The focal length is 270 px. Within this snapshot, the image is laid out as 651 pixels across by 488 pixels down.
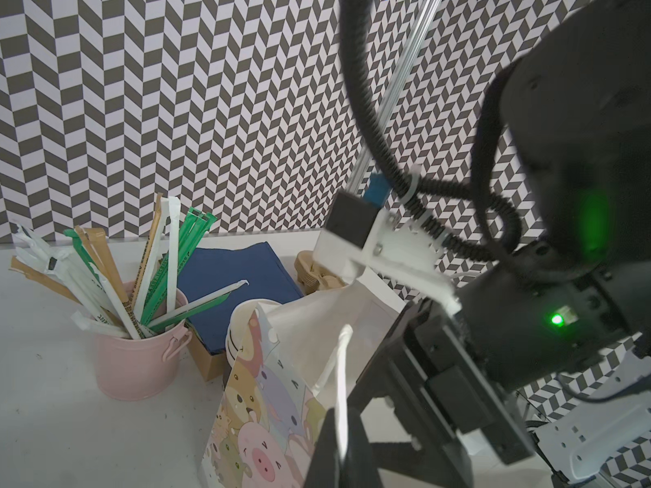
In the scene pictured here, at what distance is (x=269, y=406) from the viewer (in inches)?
7.01

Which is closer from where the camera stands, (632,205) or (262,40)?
(632,205)

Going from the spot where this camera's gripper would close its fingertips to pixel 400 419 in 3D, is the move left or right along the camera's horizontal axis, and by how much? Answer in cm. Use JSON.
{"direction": "right", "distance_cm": 3.5}

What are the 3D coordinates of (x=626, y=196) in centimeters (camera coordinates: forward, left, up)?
(8.1, -8.9, 1.3)

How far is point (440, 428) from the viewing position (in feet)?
0.395

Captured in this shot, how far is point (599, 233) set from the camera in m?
0.093

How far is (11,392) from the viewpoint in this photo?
0.307 m

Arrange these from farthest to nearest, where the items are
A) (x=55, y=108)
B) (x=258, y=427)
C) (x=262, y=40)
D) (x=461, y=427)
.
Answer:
(x=262, y=40) > (x=55, y=108) > (x=258, y=427) > (x=461, y=427)

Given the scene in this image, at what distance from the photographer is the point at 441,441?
120 millimetres

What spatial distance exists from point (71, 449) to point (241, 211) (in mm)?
543

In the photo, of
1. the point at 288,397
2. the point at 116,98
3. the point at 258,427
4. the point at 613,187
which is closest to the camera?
the point at 613,187

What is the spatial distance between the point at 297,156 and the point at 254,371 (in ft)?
2.216

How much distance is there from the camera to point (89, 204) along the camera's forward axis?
1.670ft

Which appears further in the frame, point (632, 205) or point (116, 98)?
point (116, 98)

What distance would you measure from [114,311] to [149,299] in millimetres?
54

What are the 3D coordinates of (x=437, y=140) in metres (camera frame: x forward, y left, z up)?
(0.802, -0.322, 0.277)

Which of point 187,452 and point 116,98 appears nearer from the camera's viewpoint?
point 187,452

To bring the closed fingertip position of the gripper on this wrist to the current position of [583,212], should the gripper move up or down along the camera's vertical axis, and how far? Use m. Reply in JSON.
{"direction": "up", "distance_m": 0.066}

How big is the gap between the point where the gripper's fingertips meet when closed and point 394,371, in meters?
0.047

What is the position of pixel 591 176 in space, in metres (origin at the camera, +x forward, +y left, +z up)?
(0.081, -0.078, 0.019)

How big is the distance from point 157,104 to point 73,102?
0.114 metres

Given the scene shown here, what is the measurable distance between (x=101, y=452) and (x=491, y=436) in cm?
39.4

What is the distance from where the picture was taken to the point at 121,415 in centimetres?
32.7

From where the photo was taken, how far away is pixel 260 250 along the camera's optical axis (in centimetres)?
60.5

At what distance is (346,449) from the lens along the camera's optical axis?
0.067 meters

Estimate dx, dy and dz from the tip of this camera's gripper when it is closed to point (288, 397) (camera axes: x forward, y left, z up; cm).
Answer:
(7.1, 2.4, -3.2)

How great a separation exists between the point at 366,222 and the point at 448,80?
0.797 m
